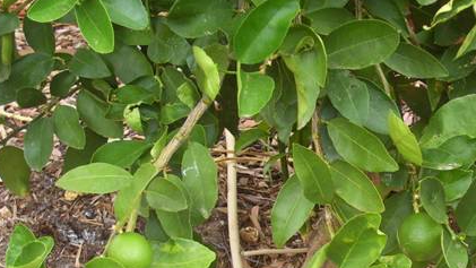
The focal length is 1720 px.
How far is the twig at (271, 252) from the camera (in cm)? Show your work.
Opposite edges: (241, 252), (308, 250)
Actual size ≈ 8.5 cm
Apparent size = sqrt((308 - 241)^2 + (252 - 250)^2) = 67 px
Distance = focal length * actual size / apparent size = 1720 * 8.5 / 67 = 218.2 cm
